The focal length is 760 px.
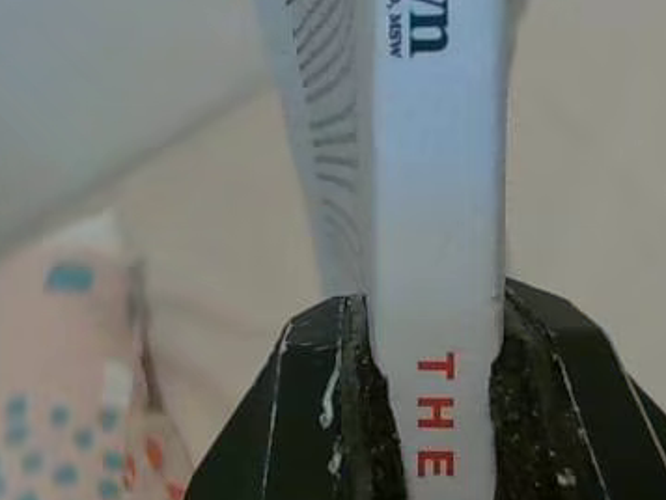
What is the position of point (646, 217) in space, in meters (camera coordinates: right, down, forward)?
(0.204, -0.021, 0.491)

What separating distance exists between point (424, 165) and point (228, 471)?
32mm

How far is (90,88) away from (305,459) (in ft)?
2.69

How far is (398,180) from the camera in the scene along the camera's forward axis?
2.72 inches

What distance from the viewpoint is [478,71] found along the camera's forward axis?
6.8 centimetres

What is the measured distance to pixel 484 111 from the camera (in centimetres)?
6.9

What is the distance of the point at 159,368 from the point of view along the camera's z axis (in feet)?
2.01

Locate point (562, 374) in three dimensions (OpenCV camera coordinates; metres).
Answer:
(0.020, 0.011, 0.068)

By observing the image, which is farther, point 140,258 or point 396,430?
point 140,258

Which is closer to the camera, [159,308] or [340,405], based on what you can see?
[340,405]

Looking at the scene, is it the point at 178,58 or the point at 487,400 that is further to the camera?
the point at 178,58

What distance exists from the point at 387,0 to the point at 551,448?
41 millimetres

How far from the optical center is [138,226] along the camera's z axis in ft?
2.50

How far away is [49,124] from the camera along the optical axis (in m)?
0.83

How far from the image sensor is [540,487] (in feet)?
0.20

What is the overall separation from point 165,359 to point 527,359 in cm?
57.4

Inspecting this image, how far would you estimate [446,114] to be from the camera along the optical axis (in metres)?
0.07

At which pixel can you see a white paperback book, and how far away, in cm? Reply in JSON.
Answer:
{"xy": [415, 69], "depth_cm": 6.9}
